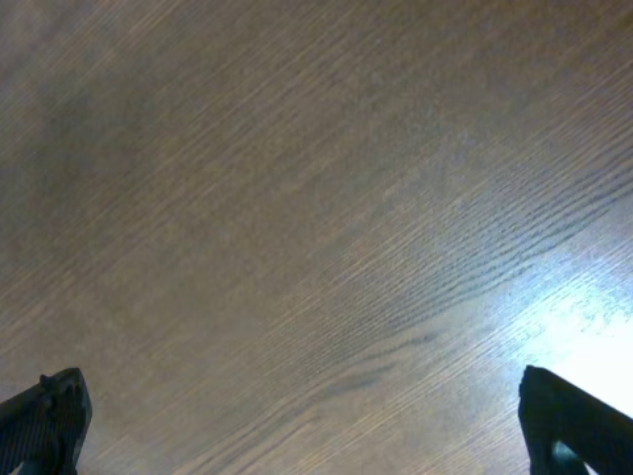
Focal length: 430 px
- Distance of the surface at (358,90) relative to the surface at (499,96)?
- 8.8 cm
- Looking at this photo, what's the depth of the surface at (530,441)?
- 9.3 cm
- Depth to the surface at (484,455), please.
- 29.5 cm
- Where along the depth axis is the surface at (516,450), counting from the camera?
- 29.4 cm
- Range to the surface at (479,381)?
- 29.0 cm
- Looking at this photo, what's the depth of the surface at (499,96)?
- 27.3 cm
